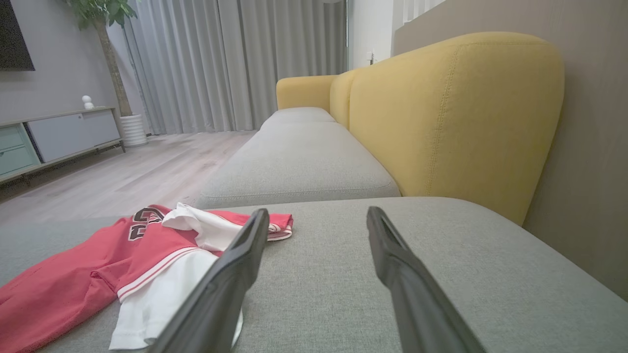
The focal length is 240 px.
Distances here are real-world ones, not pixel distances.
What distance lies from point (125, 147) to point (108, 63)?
0.973 metres

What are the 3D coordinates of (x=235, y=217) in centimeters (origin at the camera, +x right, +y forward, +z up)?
(-12.0, 36.5, -3.3)

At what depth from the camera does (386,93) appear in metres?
0.828

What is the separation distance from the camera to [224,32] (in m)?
3.175

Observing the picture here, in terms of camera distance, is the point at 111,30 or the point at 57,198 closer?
the point at 57,198

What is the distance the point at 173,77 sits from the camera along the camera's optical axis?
3346mm

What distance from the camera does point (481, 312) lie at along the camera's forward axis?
22.9 centimetres

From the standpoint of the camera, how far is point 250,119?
3643 mm

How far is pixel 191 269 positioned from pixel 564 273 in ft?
1.414

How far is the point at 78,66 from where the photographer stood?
94.45 inches

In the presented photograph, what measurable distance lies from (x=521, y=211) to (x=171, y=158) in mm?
2645

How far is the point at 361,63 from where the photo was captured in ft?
8.257

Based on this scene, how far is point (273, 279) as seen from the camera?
271mm

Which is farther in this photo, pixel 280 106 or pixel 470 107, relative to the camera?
pixel 280 106

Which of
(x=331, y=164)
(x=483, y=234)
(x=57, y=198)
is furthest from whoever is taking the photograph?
(x=57, y=198)

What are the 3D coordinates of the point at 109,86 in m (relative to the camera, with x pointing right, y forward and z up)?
(-2.459, 2.785, 1.319)

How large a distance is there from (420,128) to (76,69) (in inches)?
136.33

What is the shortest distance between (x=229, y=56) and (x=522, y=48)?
362.7cm

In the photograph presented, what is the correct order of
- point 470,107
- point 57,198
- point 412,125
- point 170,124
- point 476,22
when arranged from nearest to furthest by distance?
point 470,107, point 412,125, point 476,22, point 57,198, point 170,124

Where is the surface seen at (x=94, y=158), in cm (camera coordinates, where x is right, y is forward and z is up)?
(-240.3, 255.8, 41.6)

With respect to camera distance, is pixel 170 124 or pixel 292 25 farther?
pixel 170 124

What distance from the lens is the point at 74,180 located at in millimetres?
1894

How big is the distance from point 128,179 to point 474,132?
221.4 centimetres
